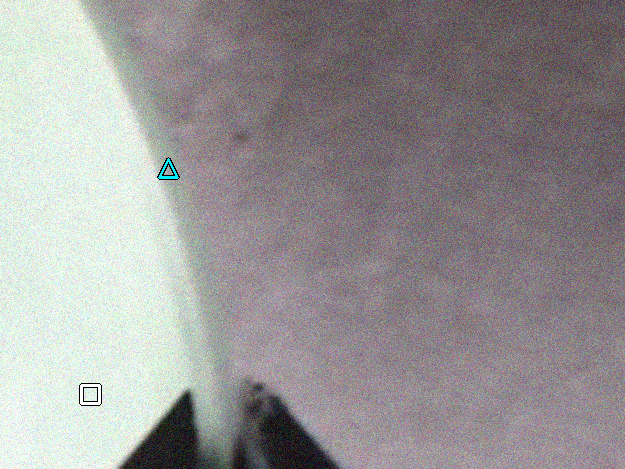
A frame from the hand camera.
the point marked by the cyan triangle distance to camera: 11.9 centimetres
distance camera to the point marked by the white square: 15.4 centimetres
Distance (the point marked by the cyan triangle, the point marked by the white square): 5.0 centimetres
